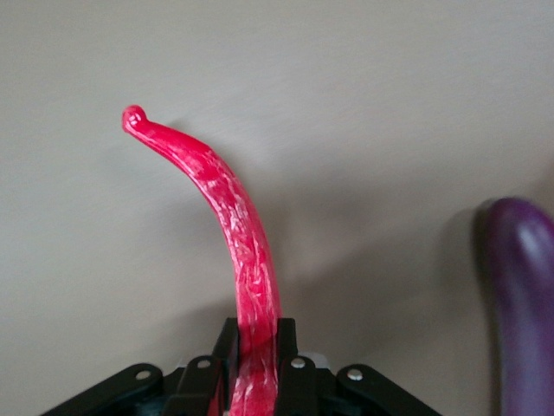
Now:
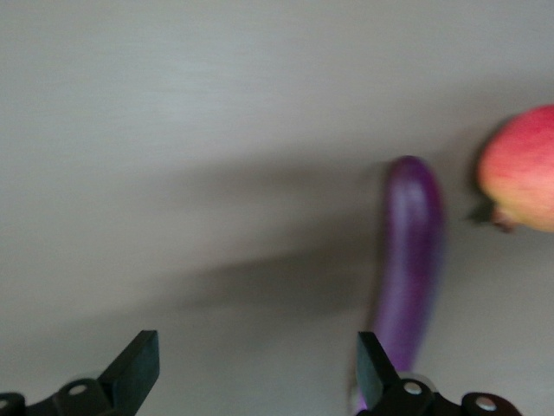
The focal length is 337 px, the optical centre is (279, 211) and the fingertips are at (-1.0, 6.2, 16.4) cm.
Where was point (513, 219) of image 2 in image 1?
out of view
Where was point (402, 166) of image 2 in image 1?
[510, 210]
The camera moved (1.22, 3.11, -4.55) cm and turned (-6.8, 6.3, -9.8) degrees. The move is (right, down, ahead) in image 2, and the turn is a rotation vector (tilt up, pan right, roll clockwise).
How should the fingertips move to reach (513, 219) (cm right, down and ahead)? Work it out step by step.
Same point in image 1: out of view, so can't triangulate
Depth ≈ 21.0 cm
Right of the camera ≈ 14.8 cm
Down from the camera ≈ 0.5 cm
From the fingertips = (right, down, depth) - fingertips = (14.8, 0.5, 21.0) - (-1.0, 6.2, 16.4) = (15.8, -5.7, 4.6) cm
Between the fingers? no
